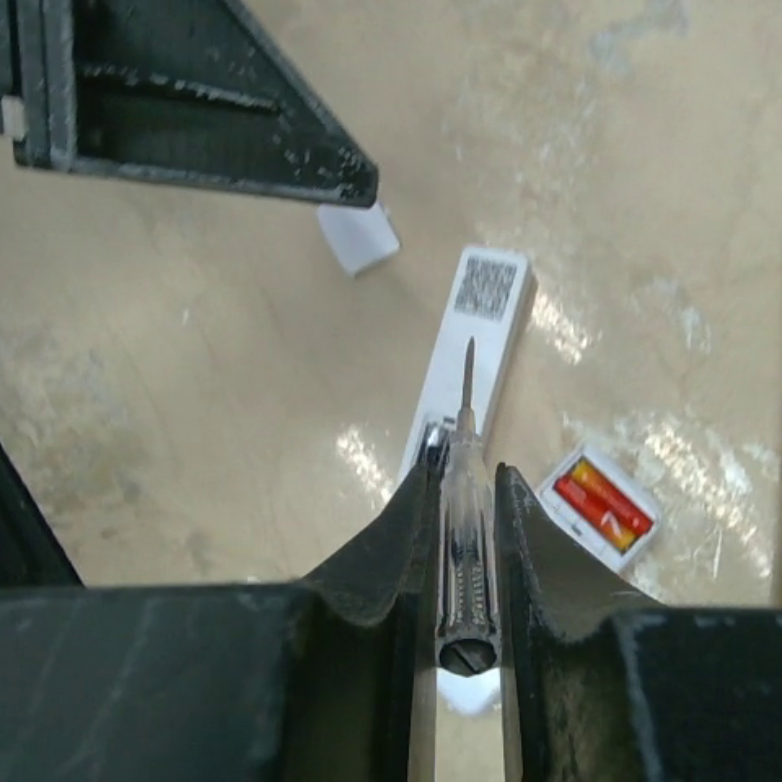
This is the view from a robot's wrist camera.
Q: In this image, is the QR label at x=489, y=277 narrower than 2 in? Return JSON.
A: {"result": true}
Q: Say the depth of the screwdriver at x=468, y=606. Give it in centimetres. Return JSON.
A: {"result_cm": 11.1}
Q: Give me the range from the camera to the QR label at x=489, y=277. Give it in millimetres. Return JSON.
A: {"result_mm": 317}
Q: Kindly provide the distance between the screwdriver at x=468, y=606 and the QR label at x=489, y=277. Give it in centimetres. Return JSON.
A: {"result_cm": 22.7}
